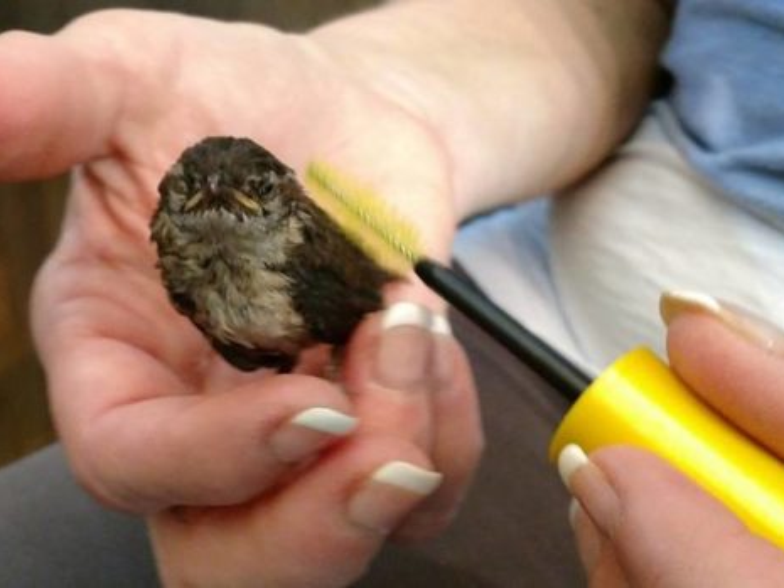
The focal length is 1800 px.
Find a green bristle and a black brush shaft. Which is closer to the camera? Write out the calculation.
Green bristle: pixel (365, 218), depth ≈ 34.1 cm
Black brush shaft: pixel (504, 329), depth ≈ 29.2 cm
Depths: 29.2 < 34.1
Answer: black brush shaft
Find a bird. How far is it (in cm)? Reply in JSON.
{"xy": [257, 256], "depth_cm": 33.5}
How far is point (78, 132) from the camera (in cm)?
34.6
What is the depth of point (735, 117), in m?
0.381
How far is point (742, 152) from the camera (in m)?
0.371
